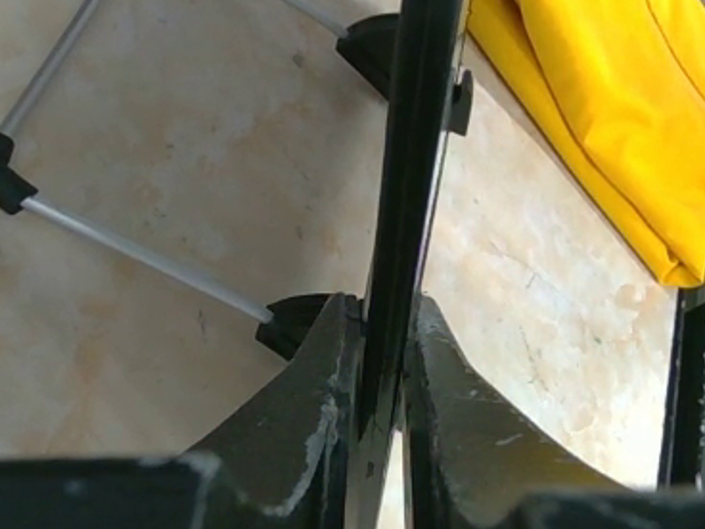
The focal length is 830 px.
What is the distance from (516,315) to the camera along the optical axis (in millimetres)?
385

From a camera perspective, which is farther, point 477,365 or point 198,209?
point 477,365

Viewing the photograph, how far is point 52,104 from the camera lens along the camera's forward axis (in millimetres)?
265

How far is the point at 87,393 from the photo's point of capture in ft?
0.778

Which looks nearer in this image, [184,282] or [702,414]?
[184,282]

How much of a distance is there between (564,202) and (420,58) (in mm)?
376

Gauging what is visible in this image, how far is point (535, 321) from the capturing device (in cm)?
39.2

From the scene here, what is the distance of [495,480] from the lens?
7.7cm

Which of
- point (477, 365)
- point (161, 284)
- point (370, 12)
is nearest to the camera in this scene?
point (161, 284)

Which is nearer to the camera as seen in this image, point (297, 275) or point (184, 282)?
point (184, 282)

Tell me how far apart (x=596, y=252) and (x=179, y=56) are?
0.260m

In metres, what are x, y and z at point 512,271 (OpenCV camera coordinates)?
(0.077, 0.003, 0.396)

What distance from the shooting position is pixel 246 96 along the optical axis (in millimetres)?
324

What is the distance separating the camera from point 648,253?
483 millimetres

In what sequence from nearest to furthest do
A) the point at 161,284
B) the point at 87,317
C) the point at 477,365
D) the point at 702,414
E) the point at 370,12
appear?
1. the point at 87,317
2. the point at 161,284
3. the point at 477,365
4. the point at 370,12
5. the point at 702,414

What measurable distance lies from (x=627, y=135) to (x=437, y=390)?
1.306ft

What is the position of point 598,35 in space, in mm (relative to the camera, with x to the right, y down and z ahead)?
(142, -132, 463)

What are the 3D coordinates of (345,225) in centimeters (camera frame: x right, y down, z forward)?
(-0.2, -1.6, 33.2)

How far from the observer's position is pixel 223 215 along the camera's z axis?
0.293m

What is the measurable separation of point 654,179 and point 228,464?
1.455ft

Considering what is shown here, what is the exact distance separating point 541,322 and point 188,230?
18.8cm

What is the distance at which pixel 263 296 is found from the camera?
291 millimetres

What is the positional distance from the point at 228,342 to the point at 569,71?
0.262 m
